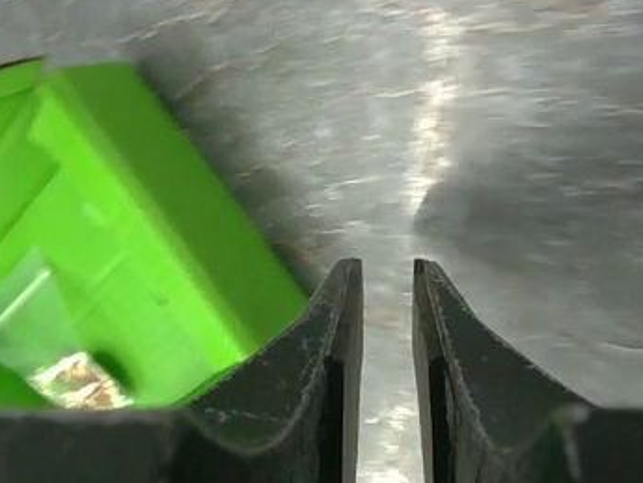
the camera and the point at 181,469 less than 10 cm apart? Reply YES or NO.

YES.

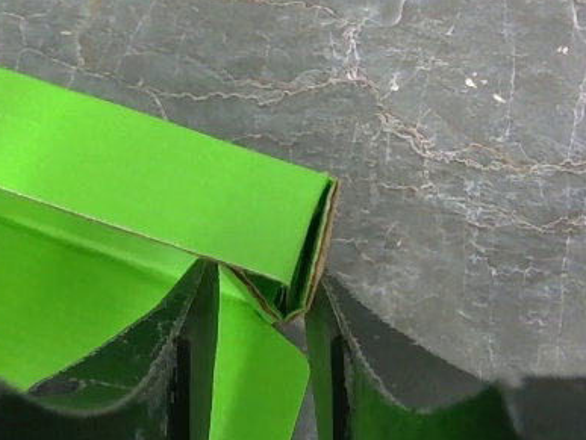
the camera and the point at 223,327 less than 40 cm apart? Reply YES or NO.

YES.

